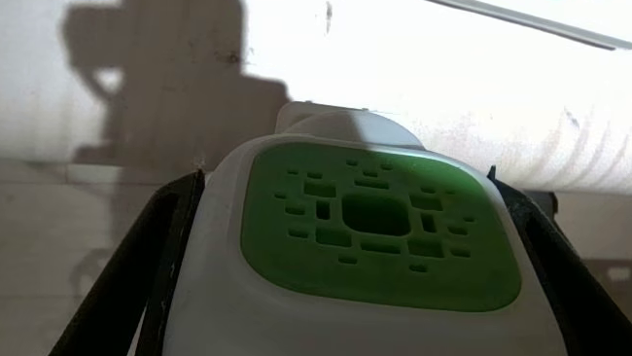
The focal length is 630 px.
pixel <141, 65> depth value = 28 cm.
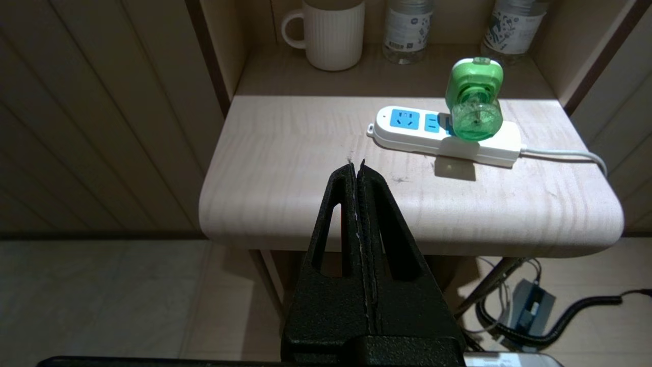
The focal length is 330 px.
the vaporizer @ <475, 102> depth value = 33 cm.
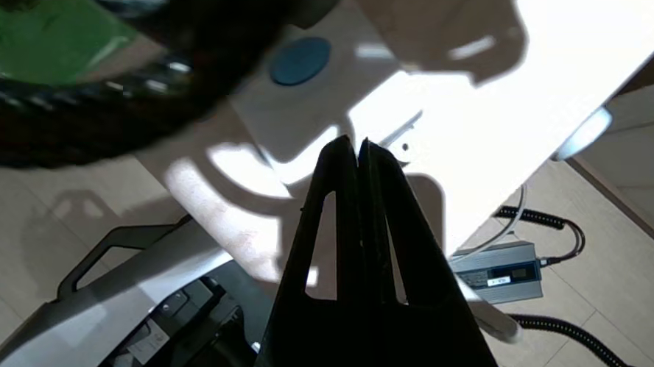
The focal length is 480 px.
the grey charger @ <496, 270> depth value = 90 cm.
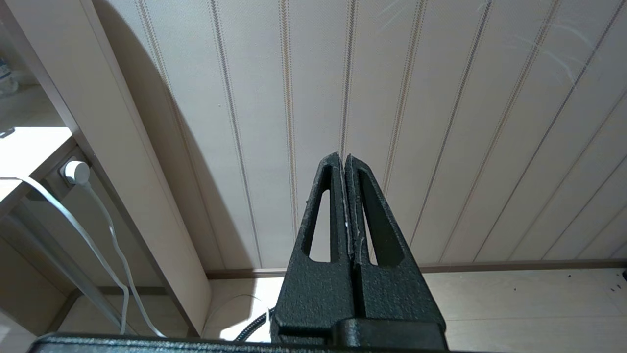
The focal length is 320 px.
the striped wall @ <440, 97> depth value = 63 cm.
